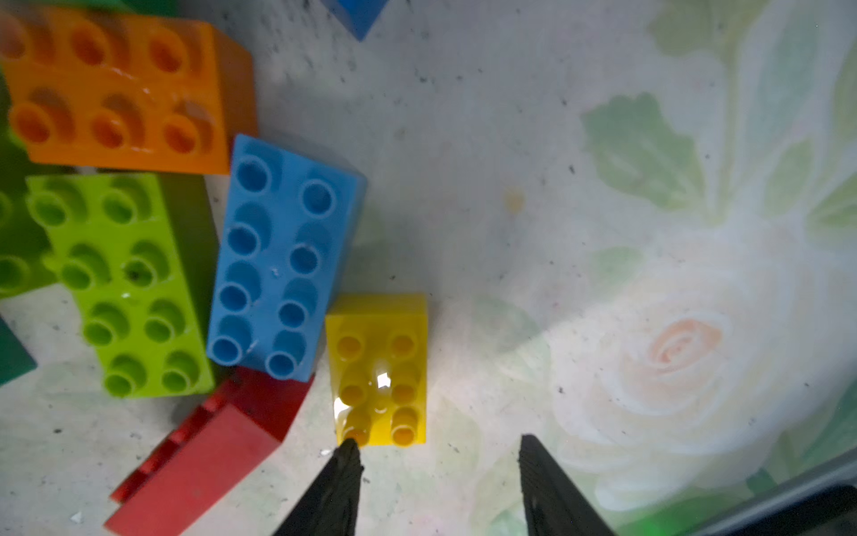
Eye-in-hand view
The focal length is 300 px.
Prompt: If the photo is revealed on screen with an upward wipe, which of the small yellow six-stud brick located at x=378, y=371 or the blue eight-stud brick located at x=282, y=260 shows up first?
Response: The small yellow six-stud brick

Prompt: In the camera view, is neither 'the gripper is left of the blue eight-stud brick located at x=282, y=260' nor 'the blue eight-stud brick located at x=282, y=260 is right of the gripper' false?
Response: No

